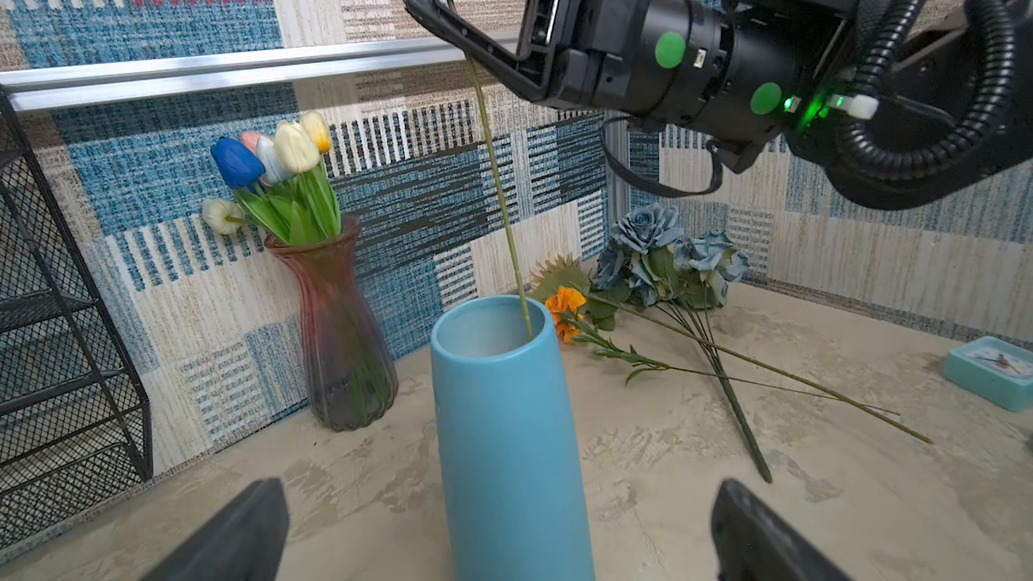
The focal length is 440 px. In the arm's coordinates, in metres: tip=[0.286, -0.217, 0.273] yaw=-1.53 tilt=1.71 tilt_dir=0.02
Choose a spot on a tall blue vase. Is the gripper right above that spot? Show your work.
Tall blue vase: pixel (512, 470)
Where the gripper would land: below the image
Gap right in the image: about -0.001 m
Gap up in the image: about 0.114 m
Image right, in the arm's axes = (cos(yaw), sin(yaw)) = (cos(-1.53), sin(-1.53)) = (0.041, -0.999)
Image up, in the arm's axes = (-sin(yaw), cos(yaw)) = (0.999, 0.041)
Move = gap right * image right + gap up * image up = -0.001 * (0.041, -0.999) + 0.114 * (0.999, 0.041) = (0.114, 0.006) m
Target = tip + move = (0.286, -0.217) + (0.114, 0.006) = (0.400, -0.211) m
Length of the move = sqrt(0.114^2 + 0.006^2) = 0.114 m
Lined up (within 0.02 m)? 0.114 >= 0.02, so no
